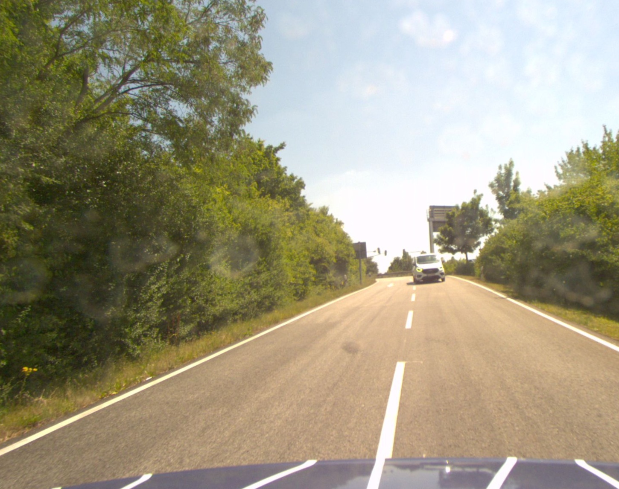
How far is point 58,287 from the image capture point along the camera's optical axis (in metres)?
7.25

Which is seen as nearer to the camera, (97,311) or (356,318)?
(97,311)

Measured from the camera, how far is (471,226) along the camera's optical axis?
34.4 metres

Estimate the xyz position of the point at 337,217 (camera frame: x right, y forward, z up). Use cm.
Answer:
(461, 5583, 374)

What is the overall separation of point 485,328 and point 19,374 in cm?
807

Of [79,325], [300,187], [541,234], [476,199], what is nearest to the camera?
[79,325]

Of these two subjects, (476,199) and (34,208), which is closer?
(34,208)

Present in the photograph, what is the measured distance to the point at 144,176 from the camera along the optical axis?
8.27 metres

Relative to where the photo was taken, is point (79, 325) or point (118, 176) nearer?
point (79, 325)

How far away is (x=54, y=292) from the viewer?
7229mm

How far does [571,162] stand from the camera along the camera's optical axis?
58.2 ft

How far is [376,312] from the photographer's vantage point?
12.7 m

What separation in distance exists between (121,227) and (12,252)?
7.81ft

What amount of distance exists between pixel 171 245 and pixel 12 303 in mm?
3760

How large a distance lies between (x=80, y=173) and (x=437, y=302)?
36.4ft

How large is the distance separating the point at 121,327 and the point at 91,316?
47 cm

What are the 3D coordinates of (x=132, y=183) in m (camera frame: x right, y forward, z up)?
(-3.09, 7.91, 1.09)

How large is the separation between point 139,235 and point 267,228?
563cm

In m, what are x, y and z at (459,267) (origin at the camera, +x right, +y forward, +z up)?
(15.10, 36.39, -2.30)

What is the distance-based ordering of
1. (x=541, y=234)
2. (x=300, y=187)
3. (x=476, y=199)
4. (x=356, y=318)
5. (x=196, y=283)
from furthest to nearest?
1. (x=476, y=199)
2. (x=300, y=187)
3. (x=541, y=234)
4. (x=356, y=318)
5. (x=196, y=283)

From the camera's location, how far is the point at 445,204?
49.0m

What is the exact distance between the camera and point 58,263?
734cm

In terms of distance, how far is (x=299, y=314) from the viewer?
1313 centimetres
